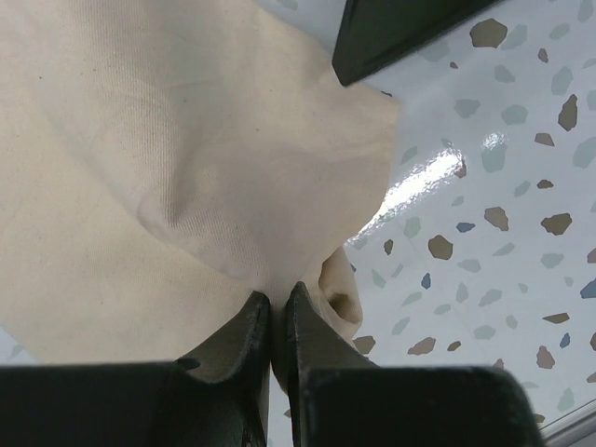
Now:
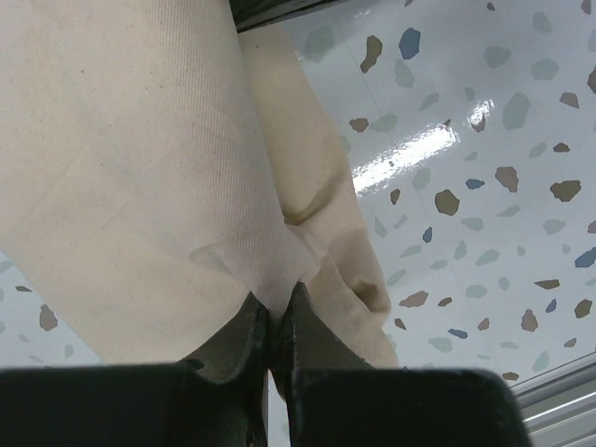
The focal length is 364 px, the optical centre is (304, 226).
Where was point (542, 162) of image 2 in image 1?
[528, 199]
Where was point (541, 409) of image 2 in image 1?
out of view
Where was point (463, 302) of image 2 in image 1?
[473, 344]
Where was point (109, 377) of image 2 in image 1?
on the gripper
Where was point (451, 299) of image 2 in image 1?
[460, 343]
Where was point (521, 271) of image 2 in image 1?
[527, 307]
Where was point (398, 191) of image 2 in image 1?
[390, 241]
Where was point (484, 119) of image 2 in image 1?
[465, 165]
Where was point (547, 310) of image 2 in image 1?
[561, 345]
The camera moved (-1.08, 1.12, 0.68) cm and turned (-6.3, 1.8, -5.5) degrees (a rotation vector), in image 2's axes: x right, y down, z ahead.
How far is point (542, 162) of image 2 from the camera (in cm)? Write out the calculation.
In image 1: (528, 199)
Lens distortion: small
Corrected for the turn = (528, 199) rotated by (6.3, -1.8, 5.5) degrees = (518, 180)
Disparity in x = 518 - 542 = -24 px
Pixels from centre = 518 - 304 = 214 px
Depth = (focal length · move right - pixels from centre · move ahead) / disparity = (364 · (-1.08) - 214 · 0.68) / (-24) = (-393.12 - 145.52) / (-24) = -538.64 / (-24) = 22.4 cm
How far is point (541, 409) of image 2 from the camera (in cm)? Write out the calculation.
In image 1: out of view, so can't triangulate
Depth by eye ≈ 30.2 cm
